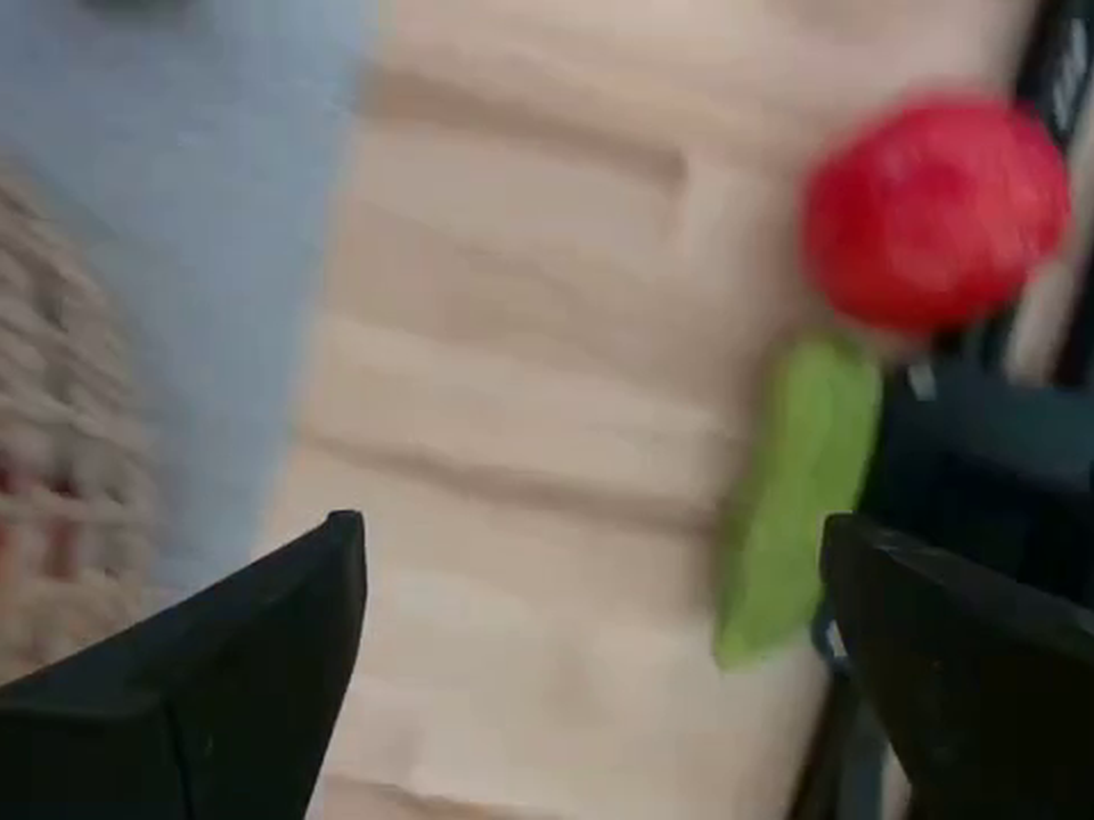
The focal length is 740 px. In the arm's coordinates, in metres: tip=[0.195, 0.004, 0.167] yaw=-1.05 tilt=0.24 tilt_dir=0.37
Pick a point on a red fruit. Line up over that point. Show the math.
Red fruit: pixel (935, 210)
Spot straight below the gripper: (550, 404)
Error right in the picture ≈ 0.115 m
Error up in the picture ≈ 0.066 m
Picture right, in the arm's axes = (cos(yaw), sin(yaw)) = (cos(-1.05), sin(-1.05)) = (0.498, -0.867)
Picture up, in the arm's axes = (-sin(yaw), cos(yaw)) = (0.867, 0.498)
Move = error right * picture right + error up * picture up = 0.115 * (0.498, -0.867) + 0.066 * (0.867, 0.498) = (0.114, -0.067) m
Goal = tip + move = (0.195, 0.004) + (0.114, -0.067) = (0.309, -0.063) m
Distance to move = sqrt(0.114^2 + (-0.067)^2) = 0.132 m
Lined up already (within 0.02 m)? 0.132 >= 0.02, so no
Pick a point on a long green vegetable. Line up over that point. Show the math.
Long green vegetable: pixel (789, 495)
Spot straight below the gripper: (550, 404)
Error right in the picture ≈ 0.083 m
Error up in the picture ≈ -0.029 m
Picture right, in the arm's axes = (cos(yaw), sin(yaw)) = (cos(-1.05), sin(-1.05)) = (0.498, -0.867)
Picture up, in the arm's axes = (-sin(yaw), cos(yaw)) = (0.867, 0.498)
Move = error right * picture right + error up * picture up = 0.083 * (0.498, -0.867) + (-0.029) * (0.867, 0.498) = (0.016, -0.086) m
Goal = tip + move = (0.195, 0.004) + (0.016, -0.086) = (0.211, -0.082) m
Distance to move = sqrt(0.016^2 + (-0.086)^2) = 0.087 m
Lined up already (within 0.02 m)? 0.087 >= 0.02, so no
